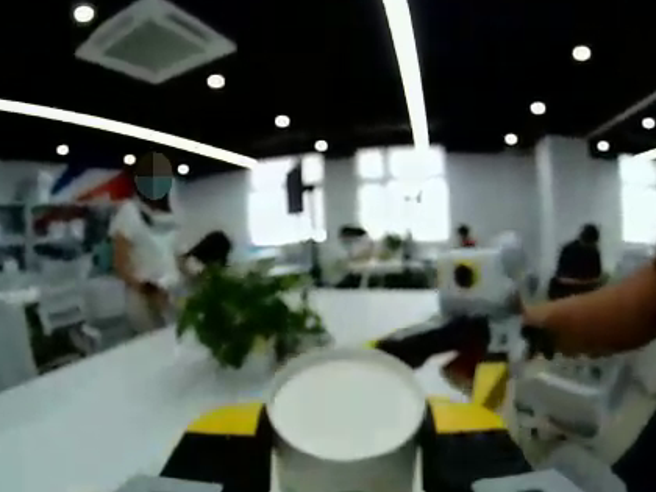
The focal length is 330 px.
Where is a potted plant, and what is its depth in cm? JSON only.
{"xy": [239, 314], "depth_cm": 75.7}
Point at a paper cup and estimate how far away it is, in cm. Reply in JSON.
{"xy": [347, 408], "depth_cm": 9.8}
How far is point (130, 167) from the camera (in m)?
5.353
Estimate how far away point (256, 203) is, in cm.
626.9
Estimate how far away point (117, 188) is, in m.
5.061
